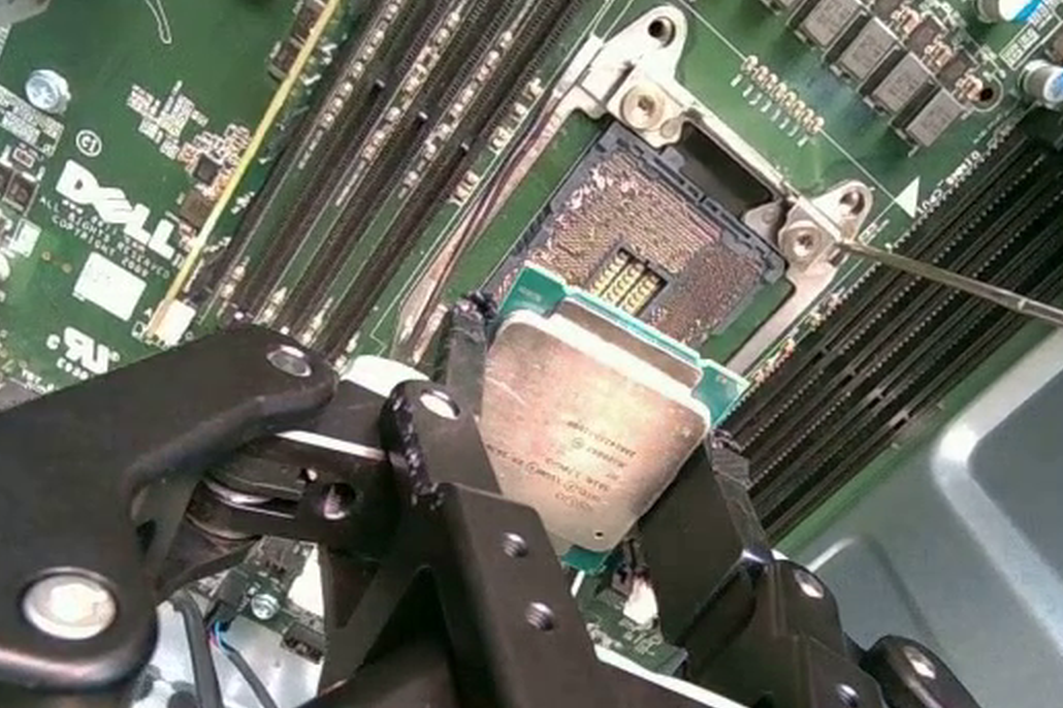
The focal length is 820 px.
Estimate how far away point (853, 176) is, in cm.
17.5
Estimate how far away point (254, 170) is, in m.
0.170
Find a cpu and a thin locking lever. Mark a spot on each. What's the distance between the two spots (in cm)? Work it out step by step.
Cpu: at (591, 426), depth: about 14.2 cm
Thin locking lever: at (993, 292), depth: about 13.7 cm
Difference in the image plane: about 7.2 cm
Depth difference = 14.2 - 13.7 = 0.5 cm
Total distance = sqrt(difference in the image plane^2 + depth difference^2) = sqrt(7.2^2 + 0.5^2) = 7.2 cm
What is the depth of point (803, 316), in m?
0.193
